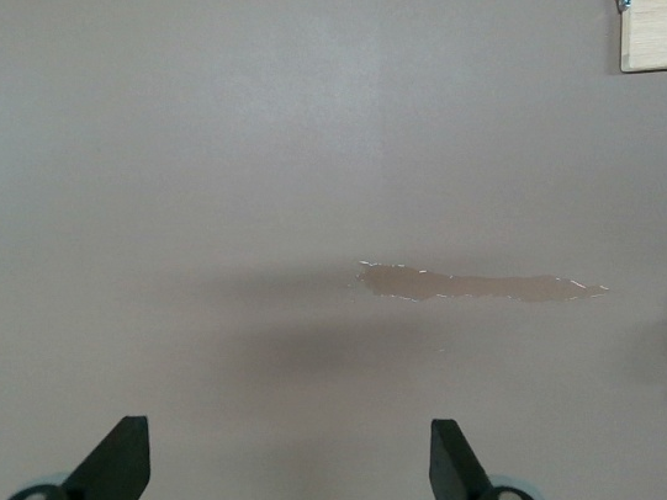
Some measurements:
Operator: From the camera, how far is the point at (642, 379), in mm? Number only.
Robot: 572
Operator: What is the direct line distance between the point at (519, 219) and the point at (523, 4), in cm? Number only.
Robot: 22.8
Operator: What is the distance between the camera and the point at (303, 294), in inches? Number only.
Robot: 22.0
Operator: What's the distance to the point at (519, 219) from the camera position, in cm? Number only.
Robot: 54.1
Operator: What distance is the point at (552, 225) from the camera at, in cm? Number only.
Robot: 54.2
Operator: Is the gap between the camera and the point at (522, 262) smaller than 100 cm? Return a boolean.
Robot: true
